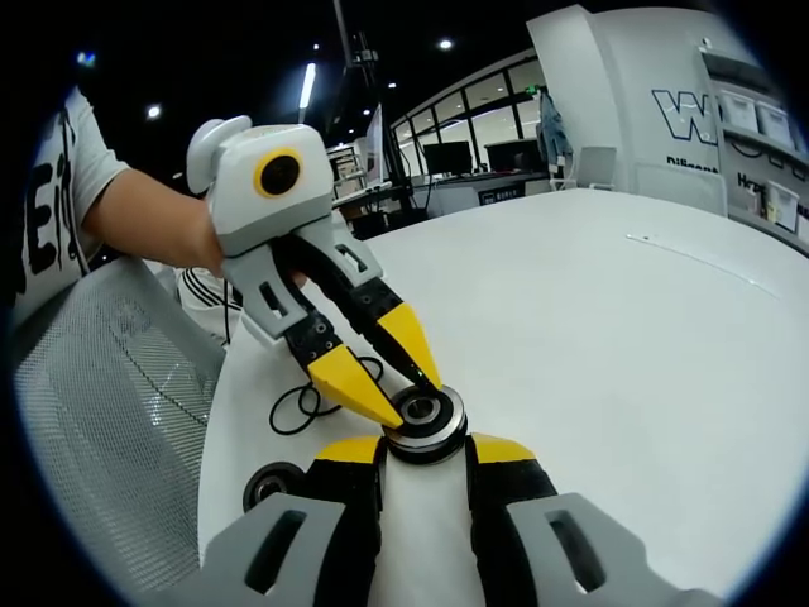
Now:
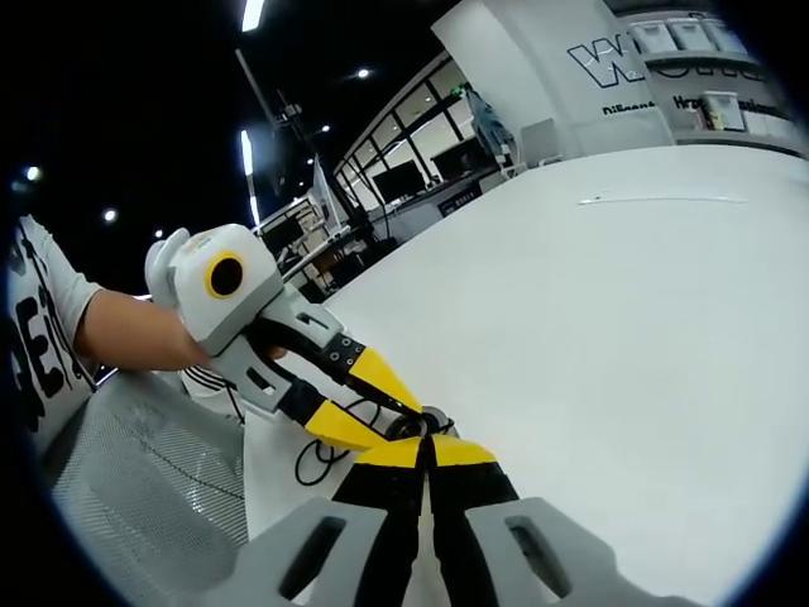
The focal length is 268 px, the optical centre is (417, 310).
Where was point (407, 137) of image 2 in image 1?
[468, 118]
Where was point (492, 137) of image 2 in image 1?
[552, 145]
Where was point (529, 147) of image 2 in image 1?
[584, 167]
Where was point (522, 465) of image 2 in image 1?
hidden
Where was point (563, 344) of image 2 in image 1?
[593, 364]
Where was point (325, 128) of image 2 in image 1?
[391, 85]
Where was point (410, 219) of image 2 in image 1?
[447, 197]
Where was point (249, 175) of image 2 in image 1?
[303, 108]
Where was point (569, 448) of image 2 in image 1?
[582, 471]
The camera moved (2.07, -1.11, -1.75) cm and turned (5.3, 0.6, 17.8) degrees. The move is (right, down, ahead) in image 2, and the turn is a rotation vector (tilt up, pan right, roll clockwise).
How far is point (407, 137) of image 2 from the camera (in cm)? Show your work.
Same point in image 1: (468, 118)
Lens distortion: too large to triangulate
Depth by eye ≈ 348.7 cm
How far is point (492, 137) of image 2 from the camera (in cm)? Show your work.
Same point in image 1: (552, 145)
Lens distortion: too large to triangulate
Depth by eye ≈ 185.8 cm
